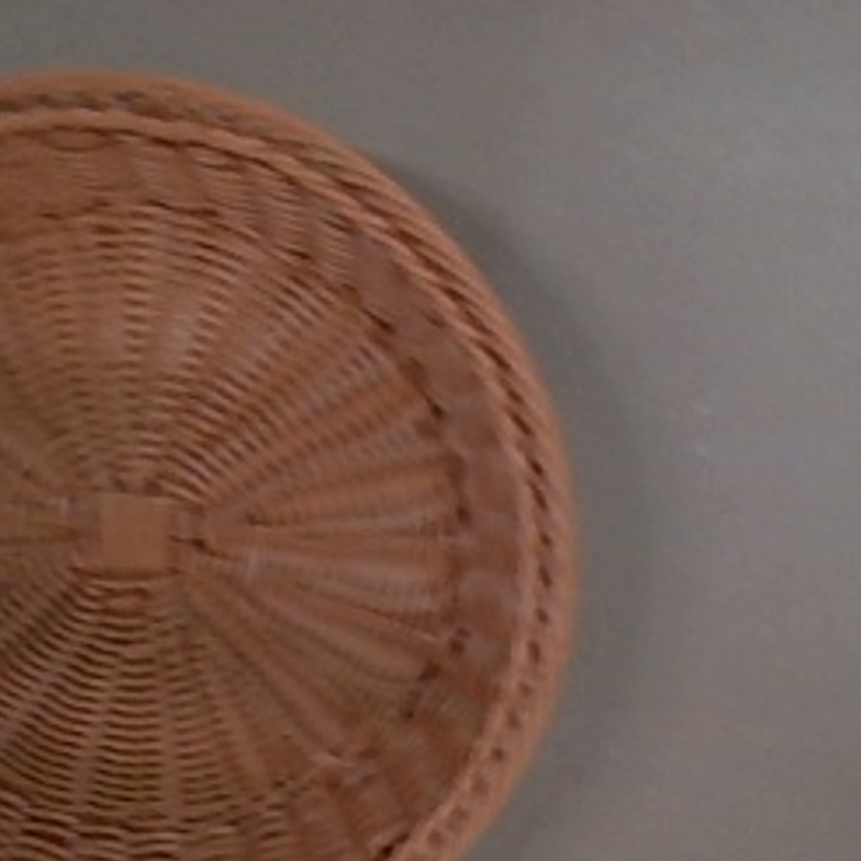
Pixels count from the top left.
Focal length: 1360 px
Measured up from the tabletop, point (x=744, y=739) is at 0.0 inches.
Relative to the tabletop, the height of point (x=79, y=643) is 0.6 inches.
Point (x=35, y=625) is 0.6 inches above the tabletop.
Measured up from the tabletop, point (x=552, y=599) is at 2.3 inches.
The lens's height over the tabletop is 18.5 inches.
